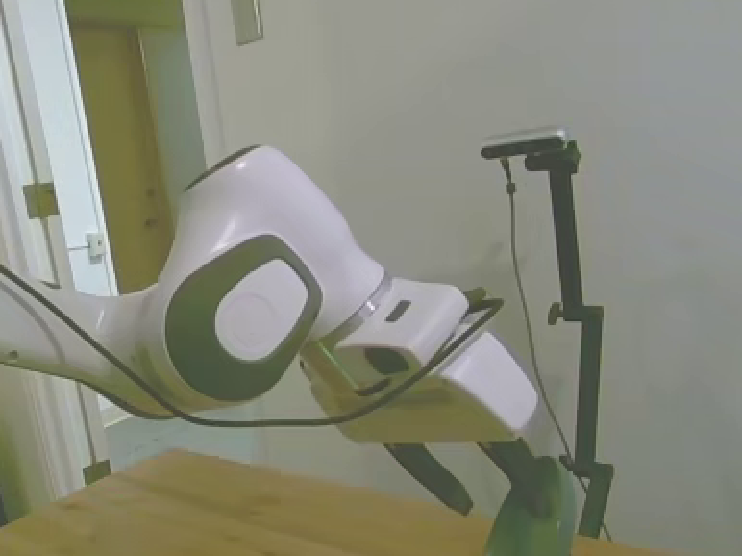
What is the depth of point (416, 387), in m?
0.53
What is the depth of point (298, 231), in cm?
49.0
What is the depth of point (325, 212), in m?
0.50
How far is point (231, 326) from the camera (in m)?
0.45
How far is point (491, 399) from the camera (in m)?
0.48
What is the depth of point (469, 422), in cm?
51.3
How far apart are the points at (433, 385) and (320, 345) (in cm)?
8.1
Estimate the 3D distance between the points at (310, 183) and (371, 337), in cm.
11.1
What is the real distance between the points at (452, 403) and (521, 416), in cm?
4.6
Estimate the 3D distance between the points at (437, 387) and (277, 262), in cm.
14.1
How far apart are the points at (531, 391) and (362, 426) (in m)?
0.16
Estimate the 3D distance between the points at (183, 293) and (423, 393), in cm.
18.7
